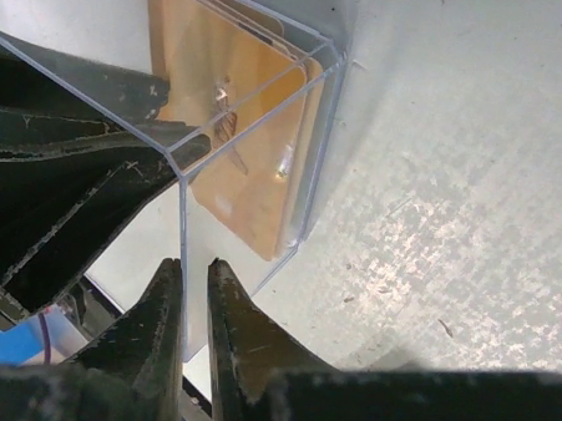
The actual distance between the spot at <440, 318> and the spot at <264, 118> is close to 84 mm.
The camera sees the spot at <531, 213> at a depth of 137 mm.
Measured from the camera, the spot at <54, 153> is 125 mm away.
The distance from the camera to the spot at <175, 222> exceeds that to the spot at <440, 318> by 80 mm.
